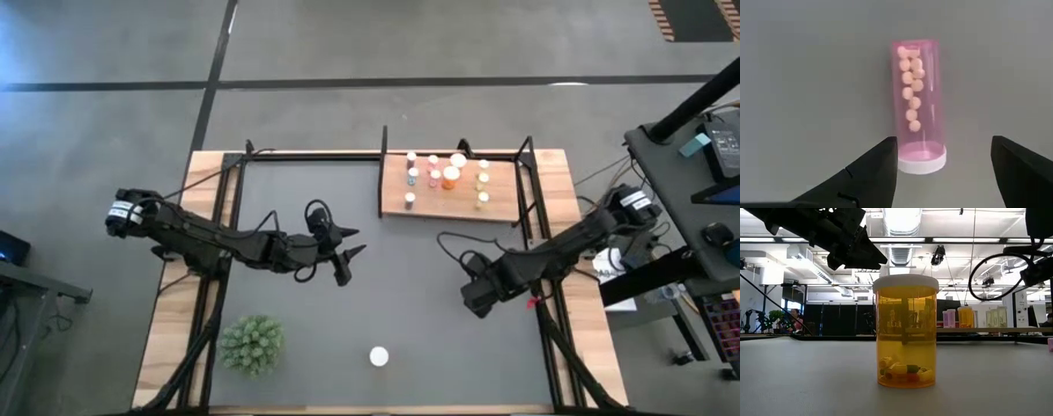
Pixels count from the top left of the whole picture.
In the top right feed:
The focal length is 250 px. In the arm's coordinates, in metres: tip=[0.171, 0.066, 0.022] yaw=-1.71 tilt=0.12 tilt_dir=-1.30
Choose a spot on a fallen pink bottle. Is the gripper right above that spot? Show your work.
Fallen pink bottle: at (915, 104)
Spot straight below the gripper: (943, 131)
Offset right in the picture ≈ -0.014 m
Offset up in the picture ≈ 0.016 m
Picture right, in the arm's axes = (cos(yaw), sin(yaw)) = (cos(-1.71), sin(-1.71)) = (-0.139, -0.990)
Picture up, in the arm's axes = (-sin(yaw), cos(yaw)) = (0.990, -0.139)
Move = offset right * picture right + offset up * picture up = -0.014 * (-0.139, -0.990) + 0.016 * (0.990, -0.139) = (0.018, 0.012) m
Target = tip + move = (0.171, 0.066) + (0.018, 0.012) = (0.189, 0.078) m
Length of the move = sqrt(0.018^2 + 0.012^2) = 0.022 m
Lined up (within 0.02 m)? 0.022 >= 0.02, so no
